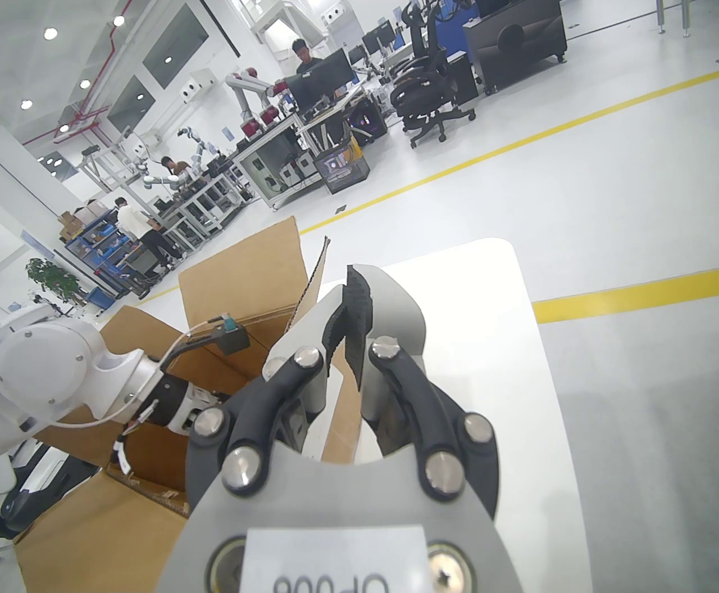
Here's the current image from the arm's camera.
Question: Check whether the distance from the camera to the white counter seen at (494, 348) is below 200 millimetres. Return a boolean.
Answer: False

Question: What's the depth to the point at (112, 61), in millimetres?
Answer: I'd estimate 3947 millimetres.

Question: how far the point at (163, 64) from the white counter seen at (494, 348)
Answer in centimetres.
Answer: My estimate is 654.9 centimetres.

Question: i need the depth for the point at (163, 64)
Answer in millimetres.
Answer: Depth: 4363 millimetres.

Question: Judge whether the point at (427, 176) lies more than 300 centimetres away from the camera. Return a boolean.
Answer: False

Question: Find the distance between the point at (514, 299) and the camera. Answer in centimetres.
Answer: I'd say 38.1 centimetres.

